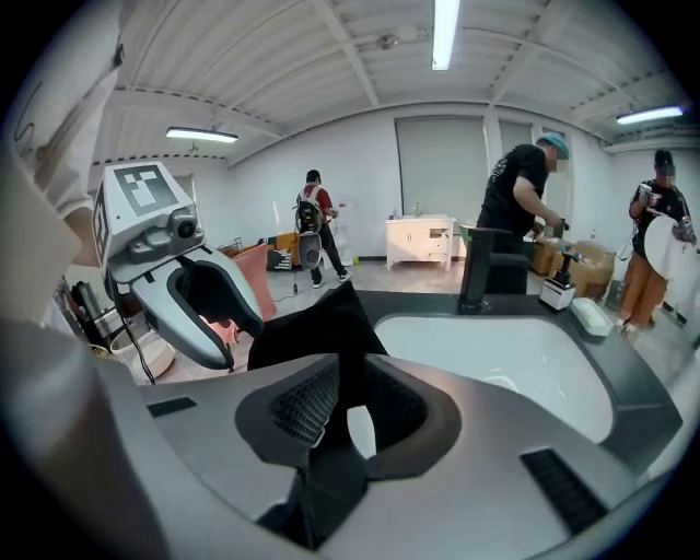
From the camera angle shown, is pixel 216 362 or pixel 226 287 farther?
pixel 226 287

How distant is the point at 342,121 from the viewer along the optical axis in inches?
92.84

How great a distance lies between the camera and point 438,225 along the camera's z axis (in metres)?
2.135

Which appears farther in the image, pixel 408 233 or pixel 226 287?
pixel 408 233

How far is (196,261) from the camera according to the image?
12.5 cm

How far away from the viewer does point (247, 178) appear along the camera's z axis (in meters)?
3.369

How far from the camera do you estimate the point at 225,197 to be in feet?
11.516

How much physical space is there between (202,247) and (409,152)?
317.1 centimetres

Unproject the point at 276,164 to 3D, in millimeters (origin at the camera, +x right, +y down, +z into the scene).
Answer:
(-1636, -2388, 3049)

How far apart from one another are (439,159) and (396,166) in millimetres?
729

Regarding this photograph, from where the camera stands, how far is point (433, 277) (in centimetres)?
216.8

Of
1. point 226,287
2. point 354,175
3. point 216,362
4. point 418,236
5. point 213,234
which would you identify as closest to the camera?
point 216,362

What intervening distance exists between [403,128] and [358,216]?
5.689 ft

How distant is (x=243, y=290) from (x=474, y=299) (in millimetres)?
443

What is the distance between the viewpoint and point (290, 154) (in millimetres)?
2879

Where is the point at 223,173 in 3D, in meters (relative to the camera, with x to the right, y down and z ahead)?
(-3.310, -2.619, 3.277)

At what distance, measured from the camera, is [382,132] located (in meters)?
2.269

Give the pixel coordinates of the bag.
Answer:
(317,323)

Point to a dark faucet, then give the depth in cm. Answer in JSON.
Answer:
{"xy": [481, 273], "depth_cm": 31.0}
